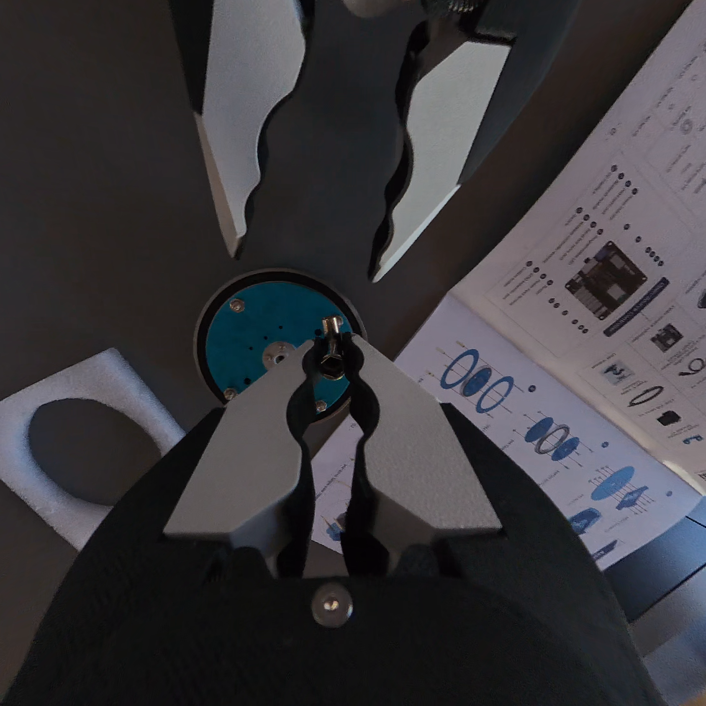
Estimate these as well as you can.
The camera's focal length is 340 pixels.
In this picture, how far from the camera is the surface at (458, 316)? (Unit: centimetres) Roughly 21.1 centimetres.
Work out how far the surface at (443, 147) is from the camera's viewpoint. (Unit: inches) The depth is 4.8 inches.
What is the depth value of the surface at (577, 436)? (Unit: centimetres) About 24.9 centimetres from the camera.
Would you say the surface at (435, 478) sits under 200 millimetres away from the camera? yes
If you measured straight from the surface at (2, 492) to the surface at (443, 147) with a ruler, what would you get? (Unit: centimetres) Roughly 34.1 centimetres.
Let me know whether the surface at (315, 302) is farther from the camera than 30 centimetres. no
